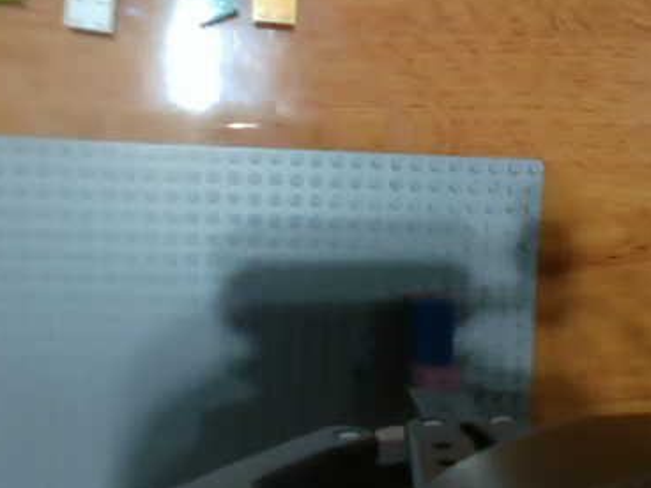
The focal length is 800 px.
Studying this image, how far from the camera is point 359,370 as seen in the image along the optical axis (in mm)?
325

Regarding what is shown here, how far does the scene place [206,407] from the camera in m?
0.32

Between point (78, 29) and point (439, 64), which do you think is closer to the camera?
point (78, 29)

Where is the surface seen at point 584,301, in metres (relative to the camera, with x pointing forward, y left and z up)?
(0.335, -0.107, -0.024)

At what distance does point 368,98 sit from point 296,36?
0.04 meters

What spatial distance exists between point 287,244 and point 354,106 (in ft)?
0.20

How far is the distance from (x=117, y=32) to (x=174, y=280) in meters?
0.10

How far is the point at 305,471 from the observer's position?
0.410 feet

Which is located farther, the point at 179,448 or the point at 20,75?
the point at 179,448

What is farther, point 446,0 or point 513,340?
point 513,340

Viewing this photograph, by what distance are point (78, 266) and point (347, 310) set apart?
0.11 m

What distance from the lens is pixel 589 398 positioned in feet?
1.12

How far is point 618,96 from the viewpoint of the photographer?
0.33 meters

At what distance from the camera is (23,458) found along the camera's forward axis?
1.018ft

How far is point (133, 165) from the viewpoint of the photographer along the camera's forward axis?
11.91 inches

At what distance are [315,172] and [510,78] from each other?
0.09 metres

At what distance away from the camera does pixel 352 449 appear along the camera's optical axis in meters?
0.13

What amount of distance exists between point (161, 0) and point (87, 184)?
0.245ft

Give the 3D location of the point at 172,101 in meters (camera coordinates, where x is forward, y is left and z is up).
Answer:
(0.303, 0.058, 0.054)

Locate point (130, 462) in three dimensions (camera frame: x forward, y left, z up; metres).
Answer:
(0.316, 0.077, -0.086)

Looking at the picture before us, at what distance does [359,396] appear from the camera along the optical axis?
0.33 m
